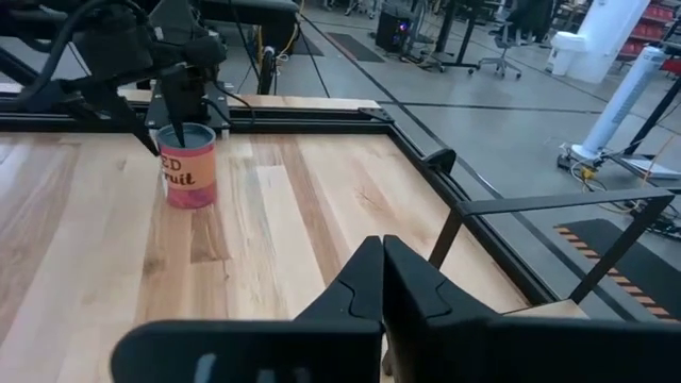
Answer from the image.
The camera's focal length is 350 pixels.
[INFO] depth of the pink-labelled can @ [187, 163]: 38.5cm
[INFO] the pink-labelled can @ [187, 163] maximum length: 10.0cm
